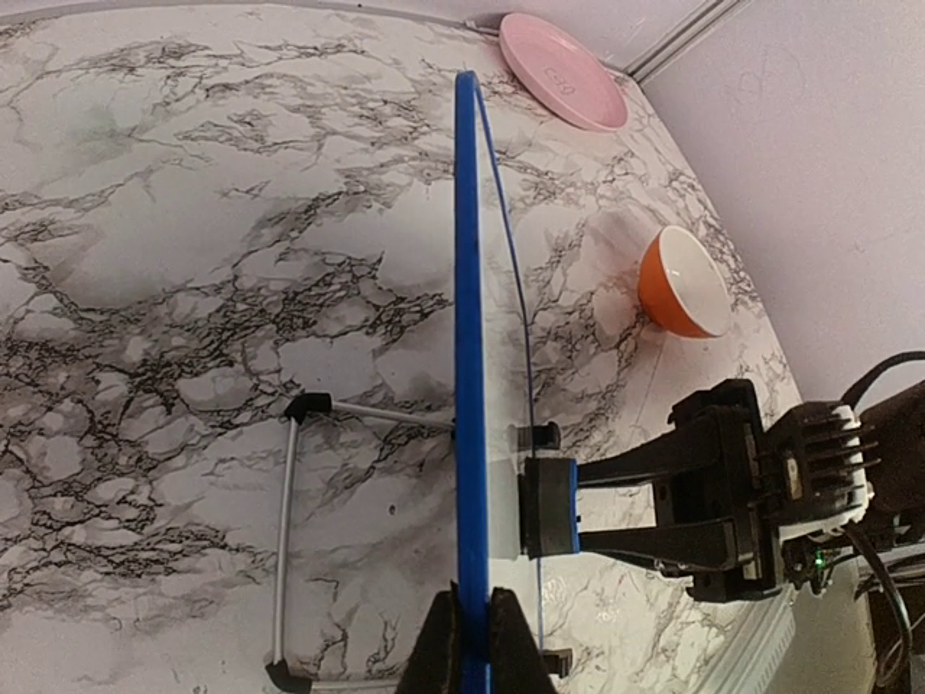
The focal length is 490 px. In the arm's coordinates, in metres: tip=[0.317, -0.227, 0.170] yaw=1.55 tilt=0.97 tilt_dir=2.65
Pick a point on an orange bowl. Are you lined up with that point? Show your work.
Orange bowl: at (669, 289)
Going straight down, the gripper lands at: (300, 569)
Gap right in the picture ≈ 0.272 m
Gap up in the picture ≈ 0.216 m
Picture right, in the arm's axes = (cos(yaw), sin(yaw)) = (cos(1.55), sin(1.55)) = (0.021, 1.000)
Picture up, in the arm's axes = (-sin(yaw), cos(yaw)) = (-1.000, 0.021)
Move = gap right * picture right + gap up * picture up = 0.272 * (0.021, 1.000) + 0.216 * (-1.000, 0.021) = (-0.210, 0.277) m
Target = tip + move = (0.317, -0.227) + (-0.210, 0.277) = (0.107, 0.050) m
Distance to move = sqrt((-0.210)^2 + 0.277^2) = 0.348 m
Lined up (within 0.02 m)? 0.348 >= 0.02, so no
